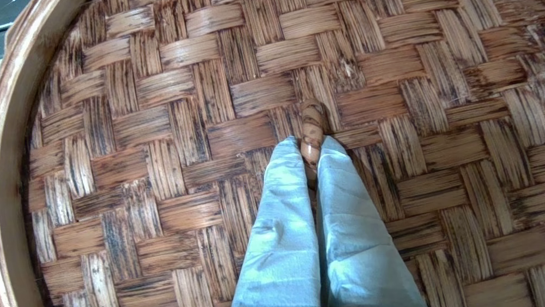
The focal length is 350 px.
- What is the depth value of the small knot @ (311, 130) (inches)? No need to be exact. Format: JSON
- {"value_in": 5}
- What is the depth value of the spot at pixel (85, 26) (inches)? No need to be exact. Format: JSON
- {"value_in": 6}
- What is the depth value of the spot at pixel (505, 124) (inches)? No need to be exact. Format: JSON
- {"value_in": 5}
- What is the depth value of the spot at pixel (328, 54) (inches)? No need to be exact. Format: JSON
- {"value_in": 6}
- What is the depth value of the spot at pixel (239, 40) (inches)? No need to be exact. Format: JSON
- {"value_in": 6}
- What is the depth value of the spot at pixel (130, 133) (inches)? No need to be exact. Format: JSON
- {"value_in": 6}
